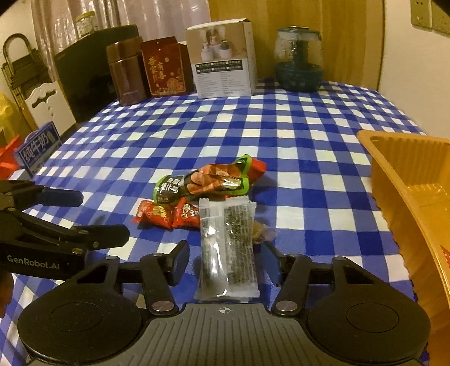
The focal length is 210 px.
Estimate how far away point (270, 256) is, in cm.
10.8
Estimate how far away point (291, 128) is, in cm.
32.1
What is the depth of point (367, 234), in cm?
16.8
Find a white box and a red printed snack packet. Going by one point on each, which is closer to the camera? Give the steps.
White box: at (221, 48), depth ≈ 37.3 cm
Red printed snack packet: at (186, 216), depth ≈ 19.5 cm
Comparison: 19.5 < 37.3
Answer: red printed snack packet
